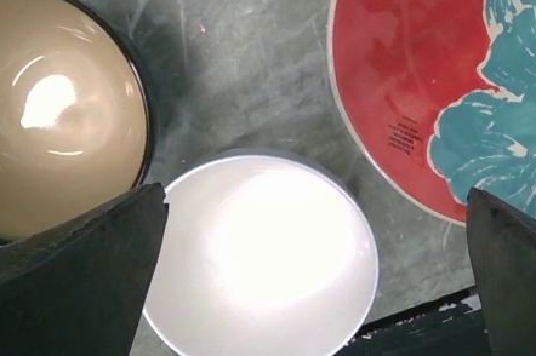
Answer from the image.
Input: If the photo were flipped horizontally, which side would the brown bowl located at 12,131 be on, left or right?
Output: Right.
Input: To move the plate located at 530,12 to the centre of the picture, should it be slid right or left?
Output: Left.
